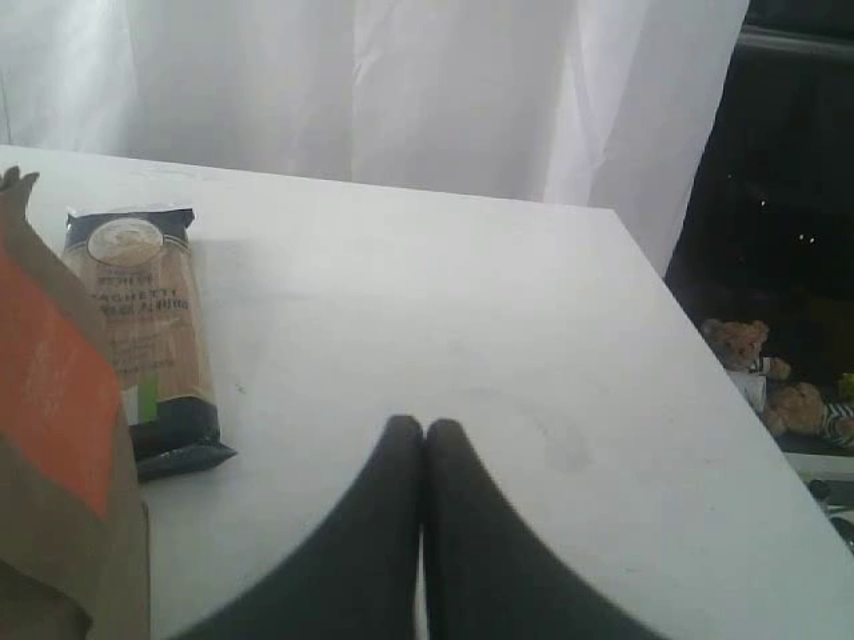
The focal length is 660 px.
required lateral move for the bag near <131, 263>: left
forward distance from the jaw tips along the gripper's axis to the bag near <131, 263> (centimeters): 34.5
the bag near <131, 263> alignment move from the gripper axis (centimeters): 20.3 left, 7.1 down
